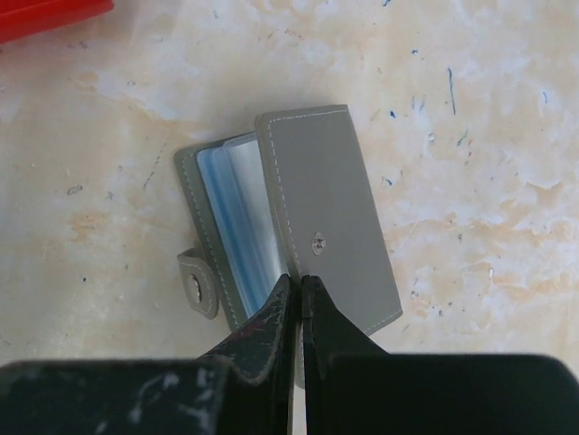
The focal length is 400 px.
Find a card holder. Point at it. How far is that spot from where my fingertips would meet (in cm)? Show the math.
Where the fingertips would meet: at (302, 282), depth ≈ 14.9 cm
Card holder: at (303, 231), depth ≈ 15.3 cm
Forward = object depth - fingertip depth = 15.3 - 14.9 = 0.4 cm
Right of the fingertips ≈ 0.0 cm
Down from the fingertips ≈ -1.9 cm
Distance = sqrt(forward^2 + right^2 + down^2) = sqrt(0.4^2 + 0.0^2 + (-1.9)^2) = 1.9 cm
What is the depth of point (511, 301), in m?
0.235
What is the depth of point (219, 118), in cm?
17.8
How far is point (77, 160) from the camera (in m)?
0.161
